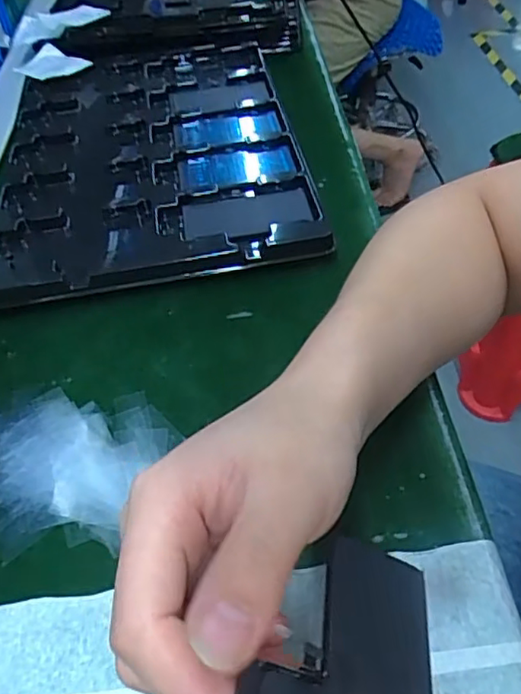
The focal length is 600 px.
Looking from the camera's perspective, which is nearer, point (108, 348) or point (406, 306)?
point (406, 306)

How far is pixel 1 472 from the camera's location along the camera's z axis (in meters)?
0.313

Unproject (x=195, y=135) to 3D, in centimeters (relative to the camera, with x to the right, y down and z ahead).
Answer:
(-5.2, -17.2, 49.4)

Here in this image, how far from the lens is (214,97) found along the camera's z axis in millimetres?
532

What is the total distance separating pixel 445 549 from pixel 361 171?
0.306m

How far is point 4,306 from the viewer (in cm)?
38.1

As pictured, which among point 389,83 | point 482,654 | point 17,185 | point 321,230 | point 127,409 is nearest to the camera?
point 482,654

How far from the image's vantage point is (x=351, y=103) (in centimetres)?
154.8

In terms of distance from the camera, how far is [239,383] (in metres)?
0.345

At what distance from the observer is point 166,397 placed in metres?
0.339

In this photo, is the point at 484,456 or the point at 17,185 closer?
the point at 17,185

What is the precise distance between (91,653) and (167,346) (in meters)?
0.169

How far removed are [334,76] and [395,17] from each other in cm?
17.7

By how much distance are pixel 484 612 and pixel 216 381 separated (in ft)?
0.591

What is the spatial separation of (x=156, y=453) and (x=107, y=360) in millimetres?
74

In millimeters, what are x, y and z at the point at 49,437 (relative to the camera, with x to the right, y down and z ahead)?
(-111, 48, 324)

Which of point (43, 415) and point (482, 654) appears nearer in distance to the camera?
point (482, 654)

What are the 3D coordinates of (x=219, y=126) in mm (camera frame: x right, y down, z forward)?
(-34, -181, 498)

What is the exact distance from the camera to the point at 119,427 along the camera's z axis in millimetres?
327

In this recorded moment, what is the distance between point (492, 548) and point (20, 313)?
11.87 inches

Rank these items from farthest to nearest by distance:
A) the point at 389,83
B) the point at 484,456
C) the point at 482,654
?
the point at 389,83 > the point at 484,456 > the point at 482,654

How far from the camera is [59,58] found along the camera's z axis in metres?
0.577

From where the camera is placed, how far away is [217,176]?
451 millimetres
